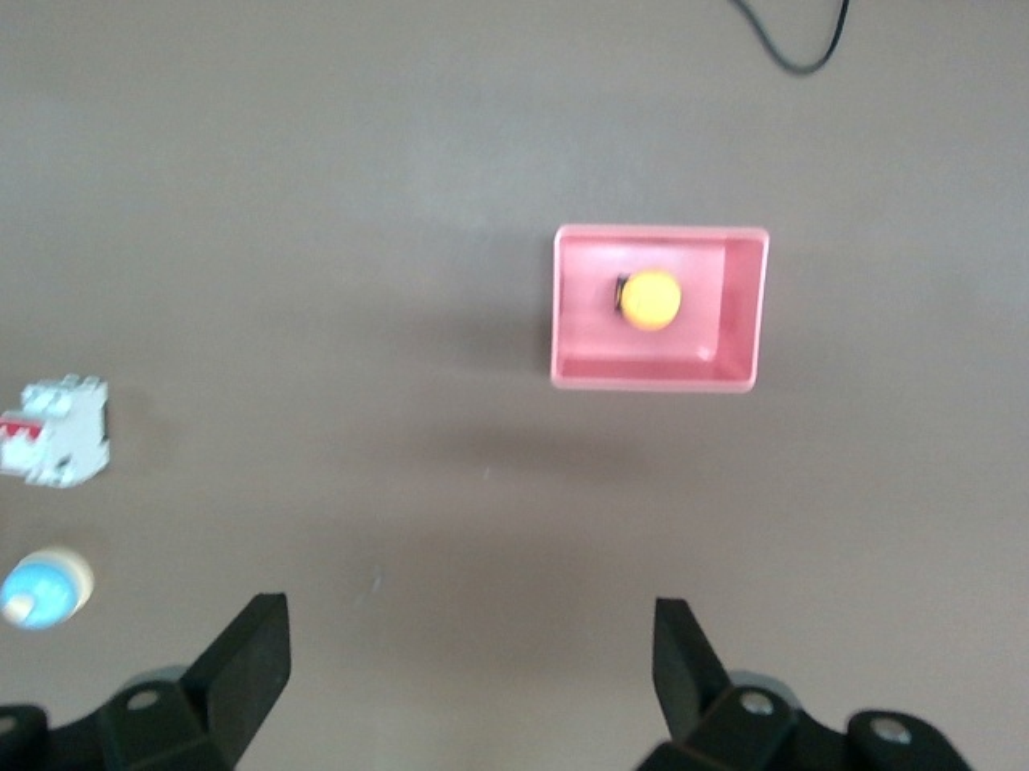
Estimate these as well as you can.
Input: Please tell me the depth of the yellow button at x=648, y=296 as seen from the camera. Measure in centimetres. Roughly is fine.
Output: 42 cm.
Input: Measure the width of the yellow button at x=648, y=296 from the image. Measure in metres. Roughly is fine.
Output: Best guess: 0.04 m.
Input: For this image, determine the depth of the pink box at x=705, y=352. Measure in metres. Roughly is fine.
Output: Looks like 0.51 m.
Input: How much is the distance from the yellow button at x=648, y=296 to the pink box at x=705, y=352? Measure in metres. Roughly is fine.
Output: Somewhere around 0.11 m.
